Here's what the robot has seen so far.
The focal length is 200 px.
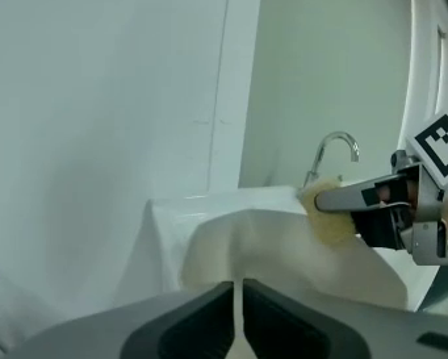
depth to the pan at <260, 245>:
38 centimetres.
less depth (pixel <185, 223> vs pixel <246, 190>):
Pixel <185, 223>.
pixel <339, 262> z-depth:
30 centimetres.
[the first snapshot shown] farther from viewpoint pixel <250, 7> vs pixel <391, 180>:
Pixel <250, 7>.
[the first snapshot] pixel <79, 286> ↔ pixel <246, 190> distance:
59 centimetres.
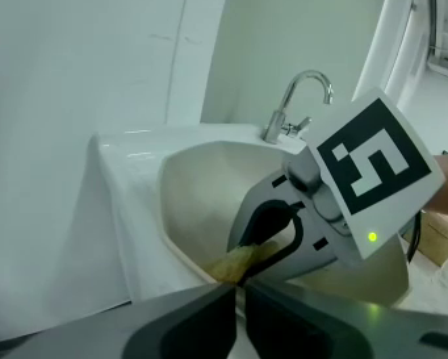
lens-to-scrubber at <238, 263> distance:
18 centimetres.
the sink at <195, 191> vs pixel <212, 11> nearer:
The sink at <195, 191>.
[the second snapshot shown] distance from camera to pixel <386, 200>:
9 centimetres.
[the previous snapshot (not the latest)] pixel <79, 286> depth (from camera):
48 centimetres.
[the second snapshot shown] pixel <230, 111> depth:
73 centimetres.
